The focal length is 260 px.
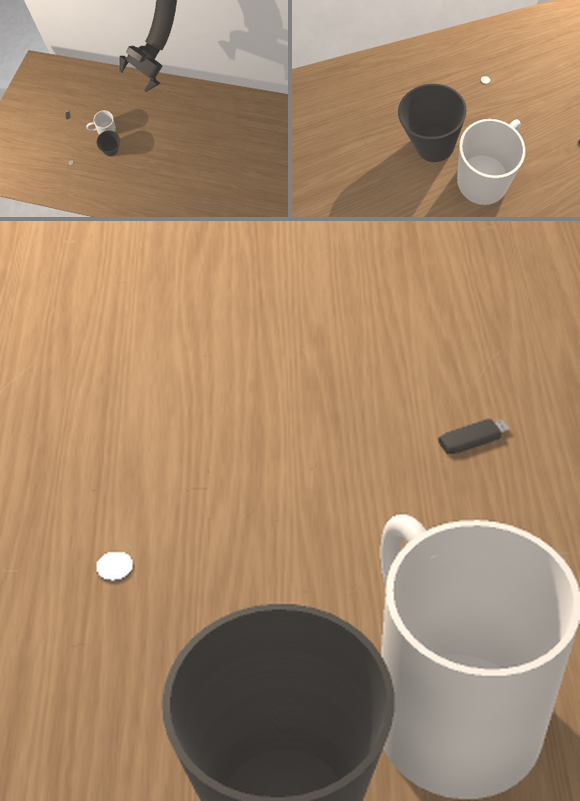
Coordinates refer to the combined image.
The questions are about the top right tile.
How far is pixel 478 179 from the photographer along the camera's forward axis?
11.62 inches

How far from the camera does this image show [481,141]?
0.366 m

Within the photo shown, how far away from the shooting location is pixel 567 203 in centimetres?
35.5

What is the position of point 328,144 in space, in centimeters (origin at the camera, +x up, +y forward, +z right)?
(-5.7, 43.2, -16.6)

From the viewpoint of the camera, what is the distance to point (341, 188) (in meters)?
0.389

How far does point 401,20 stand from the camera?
746 mm

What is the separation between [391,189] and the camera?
0.383 m

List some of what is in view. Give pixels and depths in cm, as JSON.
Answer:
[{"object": "coin", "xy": [485, 80], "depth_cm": 49.9}, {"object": "mug", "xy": [489, 157], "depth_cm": 40.1}, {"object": "cup", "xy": [432, 119], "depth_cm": 42.2}]

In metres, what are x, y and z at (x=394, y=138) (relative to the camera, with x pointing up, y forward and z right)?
(-0.049, 0.433, -0.066)

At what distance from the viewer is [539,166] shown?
39.2 centimetres

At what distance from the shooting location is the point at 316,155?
422 mm
